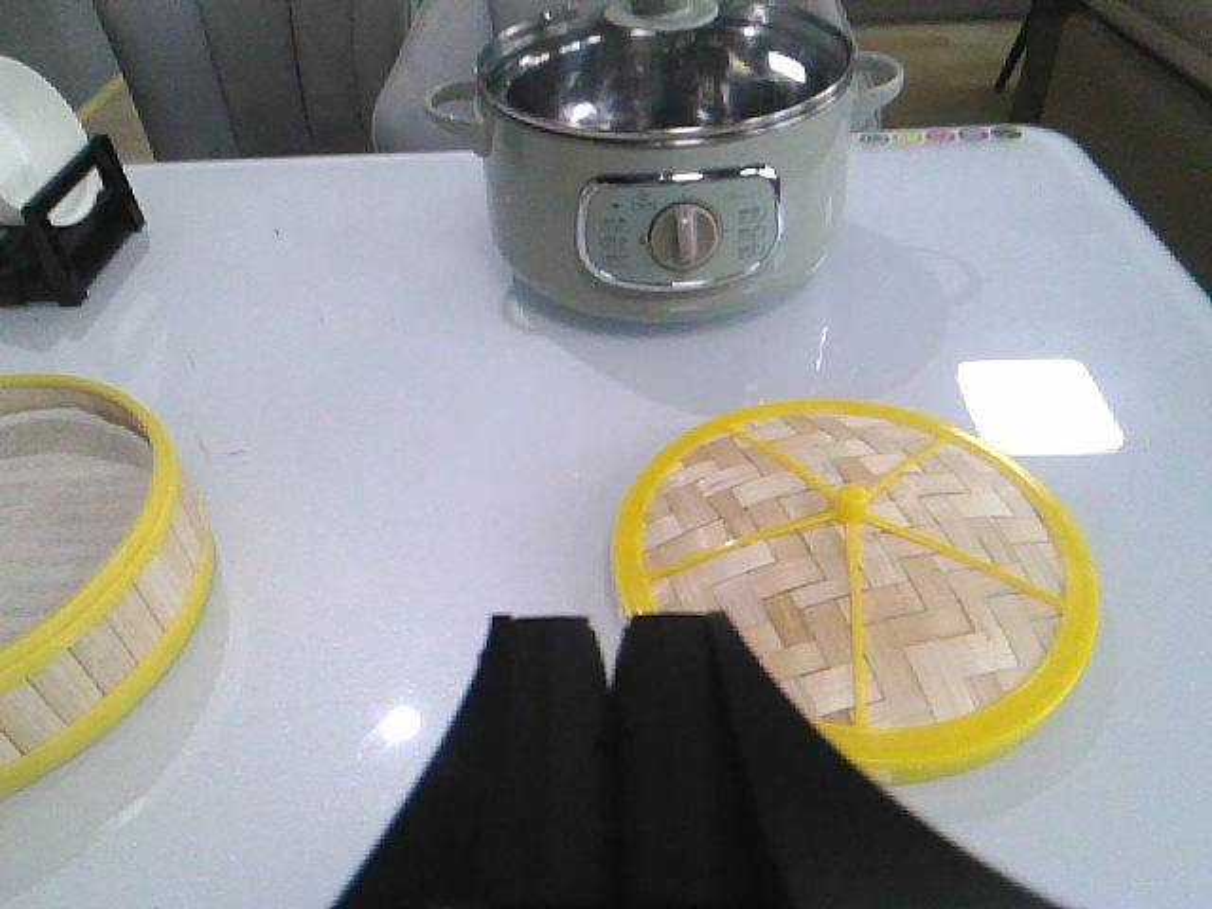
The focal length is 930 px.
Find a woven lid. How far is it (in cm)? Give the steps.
Location: (860, 534)
Edges: (674, 441), (1061, 696)
Span in the image = sqrt((1061 - 674)^2 + (696 - 441)^2) = 463 px
Actual span ≈ 21.5 cm
Depth = focal length * actual span / span in the image = 930 * 21.5 / 463 = 43.2 cm
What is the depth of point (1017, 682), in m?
0.383
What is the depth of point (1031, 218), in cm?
69.8
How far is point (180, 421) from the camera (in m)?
0.569
